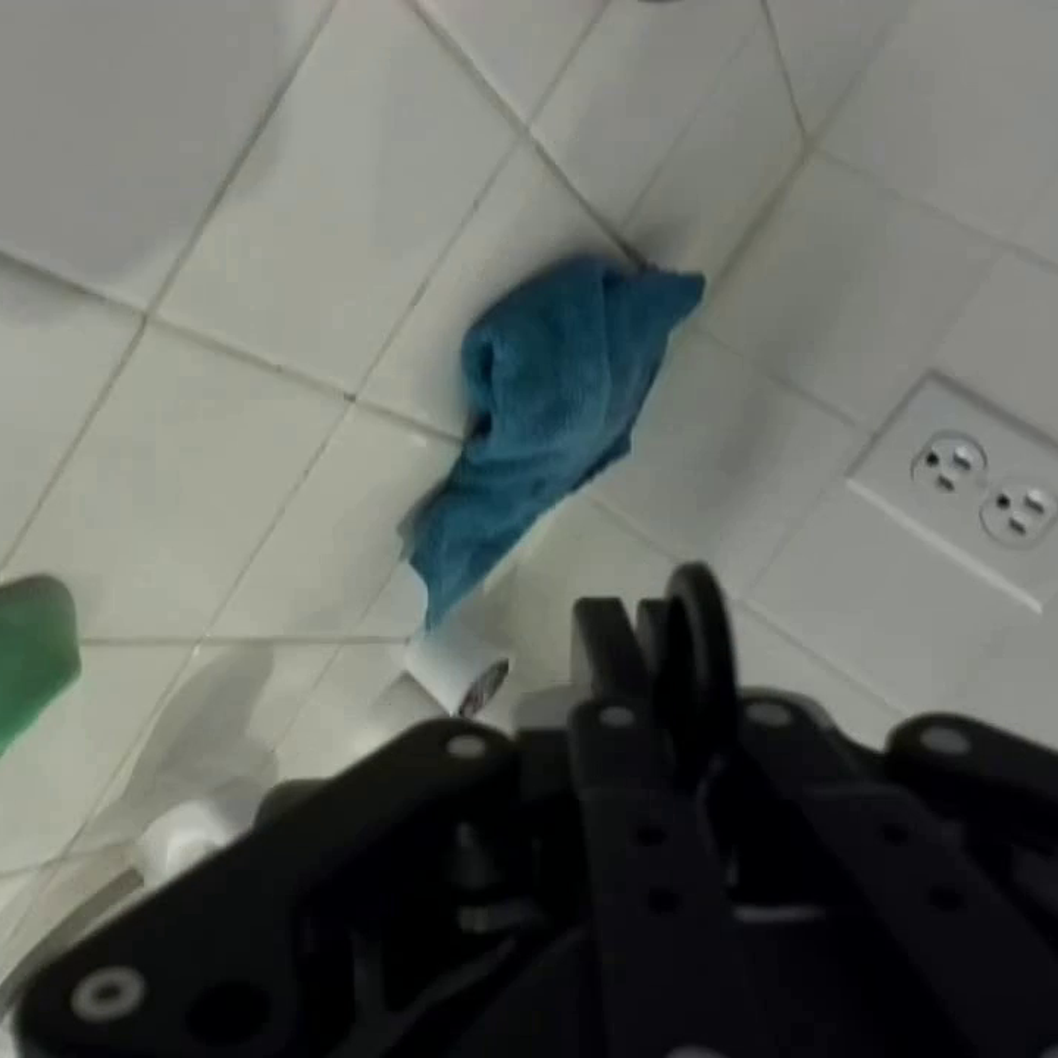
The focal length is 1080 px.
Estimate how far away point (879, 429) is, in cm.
61.0
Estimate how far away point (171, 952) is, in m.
0.089
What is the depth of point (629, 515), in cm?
67.4
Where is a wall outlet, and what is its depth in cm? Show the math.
Position in the image: (970, 479)
Opposite edges: (948, 553), (1029, 431)
Size in the image = √((1029 - 948)² + (553 - 431)²) = 146 px
Actual size ≈ 7.7 cm
Depth = focal length · actual size / size in the image = 1080 · 7.7 / 146 = 57.0 cm
